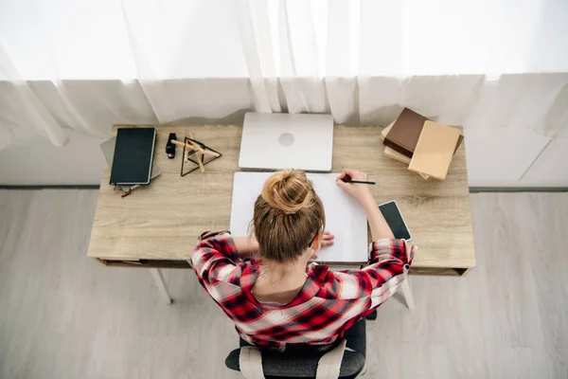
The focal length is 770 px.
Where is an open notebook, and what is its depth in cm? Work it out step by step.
Pixel: (333, 206)
Endpoints: (233, 189), (366, 232)
Span in the image = √((366 − 233)² + (232 − 189)²) = 140 px
Actual span ≈ 45.3 cm
Distance from the camera = focal length × actual span / span in the image = 770 × 45.3 / 140 = 249.2 cm
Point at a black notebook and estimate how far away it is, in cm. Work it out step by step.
Pixel: (133, 155)
Endpoints: (125, 184), (141, 128)
Span in the image = √((141 − 125)² + (184 − 128)²) = 58 px
Actual span ≈ 19.9 cm
Distance from the camera = focal length × actual span / span in the image = 770 × 19.9 / 58 = 264.2 cm
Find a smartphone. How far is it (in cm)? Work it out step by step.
Pixel: (395, 220)
Endpoints: (384, 203), (407, 240)
Span in the image = √((407 − 384)² + (240 − 203)²) = 44 px
Actual span ≈ 14.0 cm
Distance from the camera = focal length × actual span / span in the image = 770 × 14.0 / 44 = 245.0 cm
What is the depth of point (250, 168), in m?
2.607
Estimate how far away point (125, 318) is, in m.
3.245
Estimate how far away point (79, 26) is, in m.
2.562
